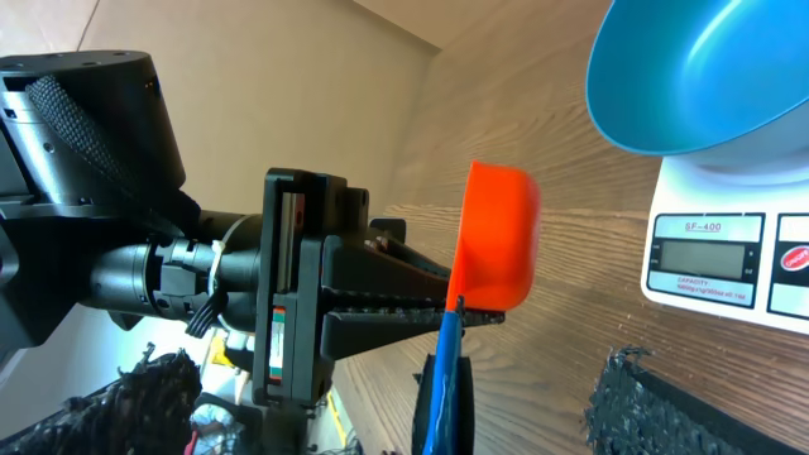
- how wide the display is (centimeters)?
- 2.1 cm.
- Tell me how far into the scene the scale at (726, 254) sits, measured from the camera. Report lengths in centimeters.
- 24.9 cm.
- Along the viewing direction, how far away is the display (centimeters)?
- 26.4 cm.
